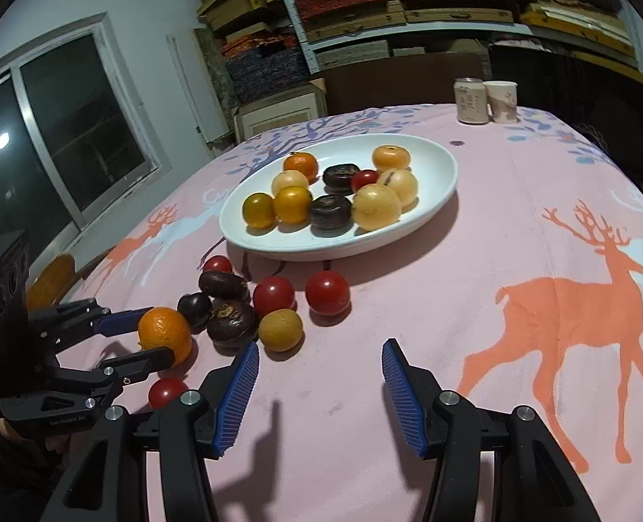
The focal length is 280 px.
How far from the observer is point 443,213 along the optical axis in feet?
0.77

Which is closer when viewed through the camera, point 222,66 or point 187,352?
point 187,352

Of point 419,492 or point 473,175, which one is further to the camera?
point 473,175

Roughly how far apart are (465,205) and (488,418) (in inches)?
8.66

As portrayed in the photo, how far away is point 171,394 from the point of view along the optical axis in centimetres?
13.5

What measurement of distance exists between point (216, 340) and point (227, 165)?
0.51 meters

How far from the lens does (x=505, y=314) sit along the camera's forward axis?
0.458 feet

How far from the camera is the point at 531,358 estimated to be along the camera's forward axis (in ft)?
0.37

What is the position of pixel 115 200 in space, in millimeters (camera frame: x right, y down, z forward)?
(-1085, -336, 1125)

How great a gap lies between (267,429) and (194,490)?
102 mm

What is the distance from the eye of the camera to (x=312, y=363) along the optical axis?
0.524 ft

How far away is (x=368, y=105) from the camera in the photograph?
125.8 cm

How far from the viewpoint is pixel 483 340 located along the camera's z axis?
13.3cm

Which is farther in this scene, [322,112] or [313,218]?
[322,112]

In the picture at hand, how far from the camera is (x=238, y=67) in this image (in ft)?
4.70

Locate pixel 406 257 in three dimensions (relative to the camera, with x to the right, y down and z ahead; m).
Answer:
(0.066, -0.003, 0.207)

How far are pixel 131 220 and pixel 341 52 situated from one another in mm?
1413

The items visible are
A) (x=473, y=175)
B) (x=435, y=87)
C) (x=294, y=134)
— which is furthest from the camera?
(x=435, y=87)

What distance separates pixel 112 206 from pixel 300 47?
1.34 m

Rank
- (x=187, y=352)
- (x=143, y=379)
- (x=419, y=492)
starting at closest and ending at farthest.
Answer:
(x=419, y=492), (x=143, y=379), (x=187, y=352)

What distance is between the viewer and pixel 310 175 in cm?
33.2

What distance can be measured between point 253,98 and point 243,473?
6.320 ft

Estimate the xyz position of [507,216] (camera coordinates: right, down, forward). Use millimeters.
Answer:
(169, -43, 206)
